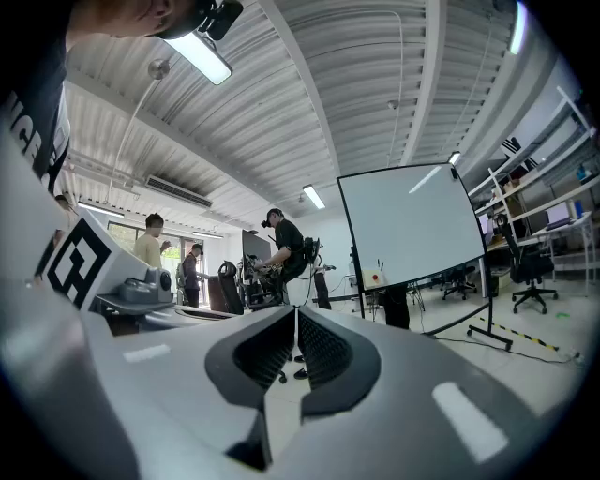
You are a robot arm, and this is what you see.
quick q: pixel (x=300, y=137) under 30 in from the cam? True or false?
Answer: false
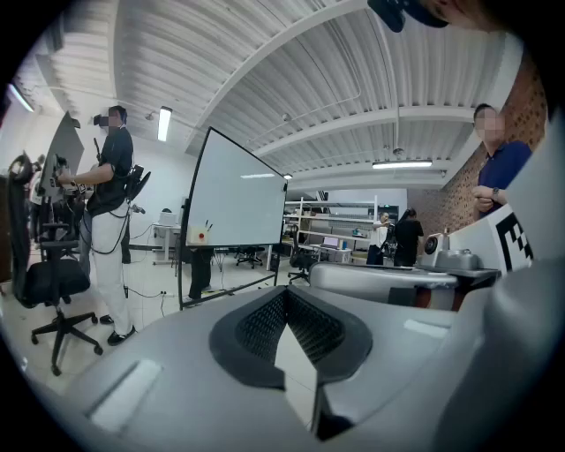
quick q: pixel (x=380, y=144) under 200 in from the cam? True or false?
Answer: true
